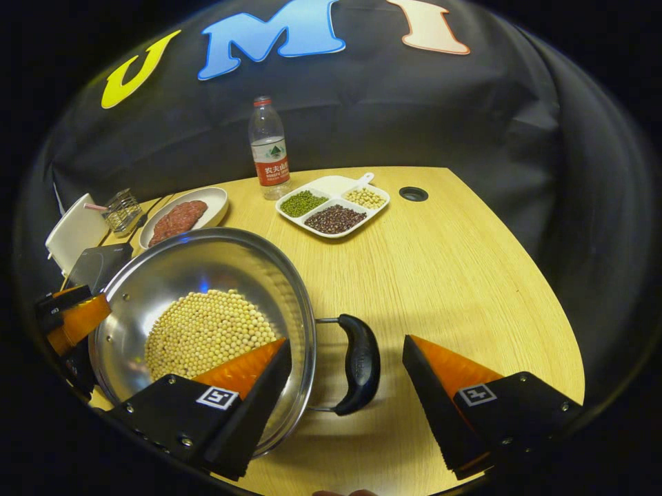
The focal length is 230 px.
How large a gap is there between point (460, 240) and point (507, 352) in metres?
0.188

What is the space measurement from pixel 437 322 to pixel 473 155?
1.597 feet

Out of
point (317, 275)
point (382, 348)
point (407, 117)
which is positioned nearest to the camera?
point (382, 348)

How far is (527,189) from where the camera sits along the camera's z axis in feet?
1.366

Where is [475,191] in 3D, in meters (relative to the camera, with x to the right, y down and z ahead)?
(0.383, -0.175, 0.483)

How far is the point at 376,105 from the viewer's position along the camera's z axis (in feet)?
1.246

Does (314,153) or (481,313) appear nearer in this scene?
(481,313)

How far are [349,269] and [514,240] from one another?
27.3cm

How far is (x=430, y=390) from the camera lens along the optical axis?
0.081 m

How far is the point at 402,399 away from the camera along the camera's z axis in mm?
138

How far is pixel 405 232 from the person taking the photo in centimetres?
30.1

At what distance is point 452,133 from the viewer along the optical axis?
397mm

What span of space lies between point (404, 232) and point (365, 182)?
147 mm

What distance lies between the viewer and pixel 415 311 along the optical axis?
0.205 m

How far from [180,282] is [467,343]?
13.21 inches

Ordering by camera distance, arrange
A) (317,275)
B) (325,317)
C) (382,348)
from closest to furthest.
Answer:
(382,348) → (325,317) → (317,275)

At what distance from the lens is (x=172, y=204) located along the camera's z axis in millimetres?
409

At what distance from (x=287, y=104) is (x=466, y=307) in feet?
1.742

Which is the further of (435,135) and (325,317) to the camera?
(435,135)

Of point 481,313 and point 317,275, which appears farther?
point 317,275

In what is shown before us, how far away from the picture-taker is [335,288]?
241mm

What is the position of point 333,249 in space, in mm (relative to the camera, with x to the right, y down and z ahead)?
(3, 2, 290)

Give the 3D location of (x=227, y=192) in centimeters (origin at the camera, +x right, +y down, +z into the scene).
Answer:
(-24.8, -15.1, 47.5)
